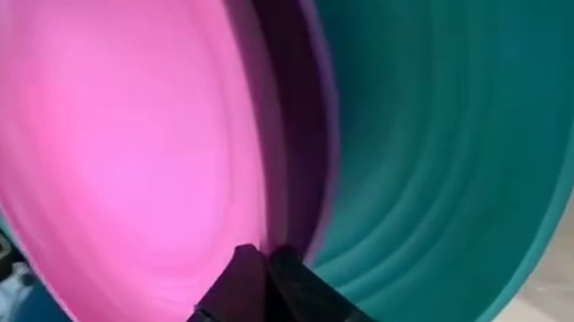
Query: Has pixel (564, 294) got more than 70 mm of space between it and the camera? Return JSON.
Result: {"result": true}
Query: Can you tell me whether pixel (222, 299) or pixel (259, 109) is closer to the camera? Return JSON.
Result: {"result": "pixel (222, 299)"}
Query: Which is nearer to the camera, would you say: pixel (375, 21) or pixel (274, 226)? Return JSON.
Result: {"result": "pixel (274, 226)"}
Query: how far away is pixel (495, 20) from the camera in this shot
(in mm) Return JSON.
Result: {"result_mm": 134}
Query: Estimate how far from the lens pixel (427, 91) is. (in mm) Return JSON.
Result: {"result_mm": 151}
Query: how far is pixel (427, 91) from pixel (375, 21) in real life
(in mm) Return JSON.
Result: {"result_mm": 26}
